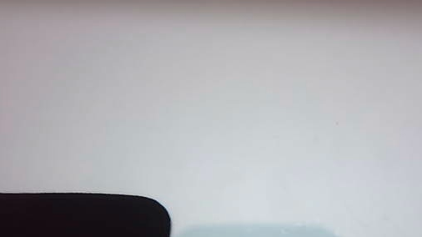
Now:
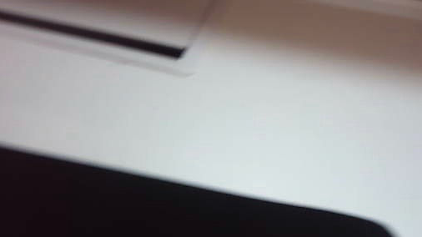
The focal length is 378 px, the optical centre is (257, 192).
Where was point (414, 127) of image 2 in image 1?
[160, 63]
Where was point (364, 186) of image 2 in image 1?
[93, 149]
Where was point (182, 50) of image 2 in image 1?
out of view
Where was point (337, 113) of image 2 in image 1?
[63, 62]
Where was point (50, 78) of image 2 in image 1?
out of view
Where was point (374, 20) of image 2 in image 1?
out of view
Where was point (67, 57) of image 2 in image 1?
out of view
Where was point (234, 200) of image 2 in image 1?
out of view
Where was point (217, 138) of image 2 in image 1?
out of view
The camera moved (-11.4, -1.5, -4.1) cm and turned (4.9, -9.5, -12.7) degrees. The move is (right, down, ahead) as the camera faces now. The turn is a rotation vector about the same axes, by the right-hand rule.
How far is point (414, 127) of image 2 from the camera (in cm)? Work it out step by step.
Same point in image 1: (160, 63)
Lens distortion: small
With the camera's turn undone = (160, 63) rotated by (-4.9, 9.5, 12.7) degrees = (251, 90)
Parallax in x = 251 − 414 = -163 px
Pixels from centre = 251 − 257 = -6 px
Depth = (focal length × move right − pixels from centre × move ahead) / parallax = (378 × (-11.4) − (-6) × (-4.1)) / (-163) = (-4309.2 − 24.6) / (-163) = -4333.8 / (-163) = 26.6 cm
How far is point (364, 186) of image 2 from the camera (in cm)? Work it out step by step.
Same point in image 1: (93, 149)
Lens distortion: small
With the camera's turn undone = (93, 149) rotated by (-4.9, 9.5, 12.7) degrees = (173, 157)
Parallax in x = 173 − 364 = -191 px
Pixels from centre = 173 − 257 = -84 px
Depth = (focal length × move right − pixels from centre × move ahead) / parallax = (378 × (-11.4) − (-84) × (-4.1)) / (-191) = (-4309.2 − 344.4) / (-191) = -4653.6 / (-191) = 24.4 cm
